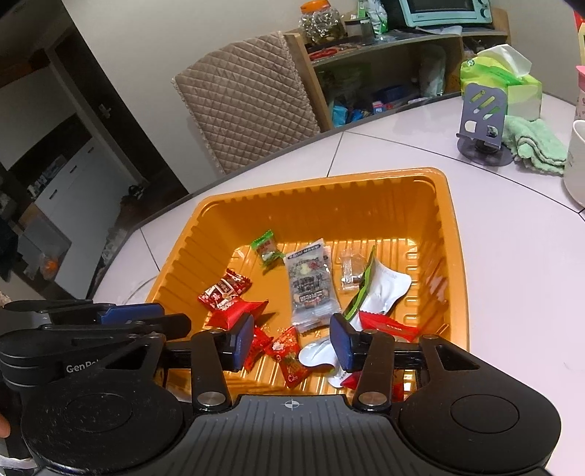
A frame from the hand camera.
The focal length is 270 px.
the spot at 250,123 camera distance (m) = 0.972
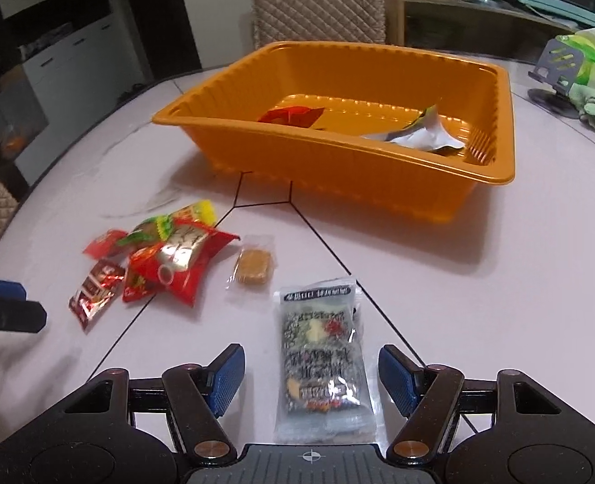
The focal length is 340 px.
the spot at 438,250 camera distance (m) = 0.213
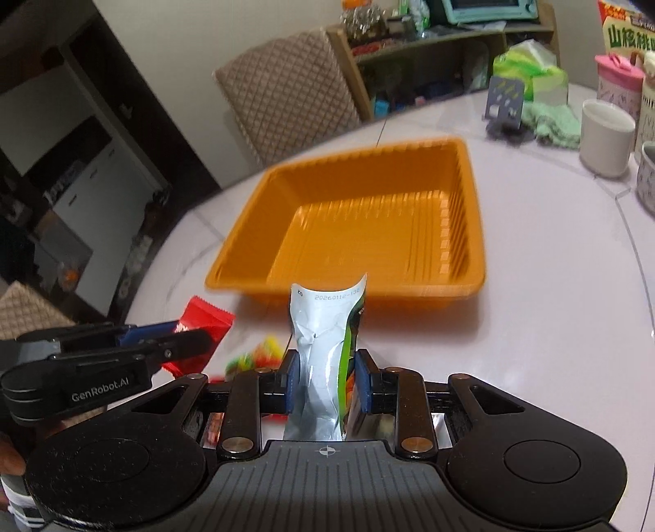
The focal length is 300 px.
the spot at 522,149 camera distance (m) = 0.358
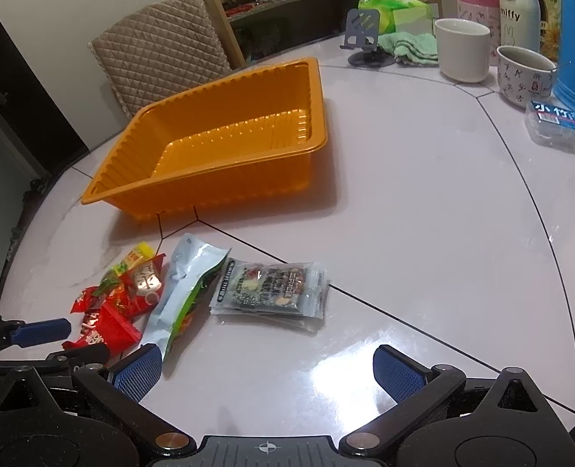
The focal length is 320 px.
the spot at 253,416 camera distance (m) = 0.199
